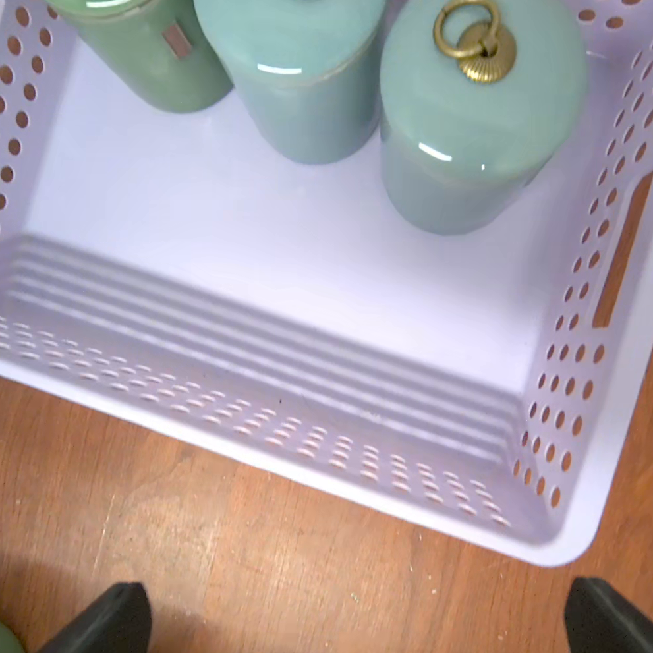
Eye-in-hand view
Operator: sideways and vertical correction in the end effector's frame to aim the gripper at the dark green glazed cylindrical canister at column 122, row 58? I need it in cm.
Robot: 11.5 to the left; 11.2 up
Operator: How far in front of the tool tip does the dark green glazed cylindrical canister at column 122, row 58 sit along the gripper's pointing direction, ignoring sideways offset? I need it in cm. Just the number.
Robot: 18.3
